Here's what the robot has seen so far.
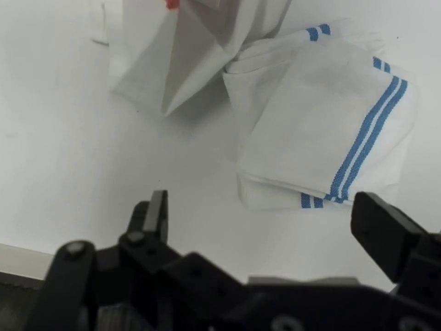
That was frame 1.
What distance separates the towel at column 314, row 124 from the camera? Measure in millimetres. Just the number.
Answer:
354
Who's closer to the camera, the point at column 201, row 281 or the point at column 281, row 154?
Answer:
point at column 201, row 281
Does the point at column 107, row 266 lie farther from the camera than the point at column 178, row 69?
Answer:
nope
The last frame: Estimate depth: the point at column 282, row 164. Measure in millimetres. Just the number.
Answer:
368
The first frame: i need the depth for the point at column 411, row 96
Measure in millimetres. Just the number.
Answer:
362
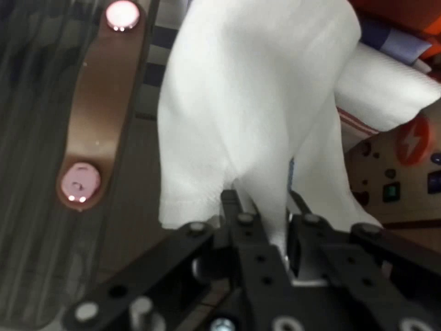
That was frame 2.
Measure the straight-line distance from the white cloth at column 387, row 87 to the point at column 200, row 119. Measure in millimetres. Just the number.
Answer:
142
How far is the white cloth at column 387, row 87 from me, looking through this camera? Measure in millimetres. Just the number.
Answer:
230
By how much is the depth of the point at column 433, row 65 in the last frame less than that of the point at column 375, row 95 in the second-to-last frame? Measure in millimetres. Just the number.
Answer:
117
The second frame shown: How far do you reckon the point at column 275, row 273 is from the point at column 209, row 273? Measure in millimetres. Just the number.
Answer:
35
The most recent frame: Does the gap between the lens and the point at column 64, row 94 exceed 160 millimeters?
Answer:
yep
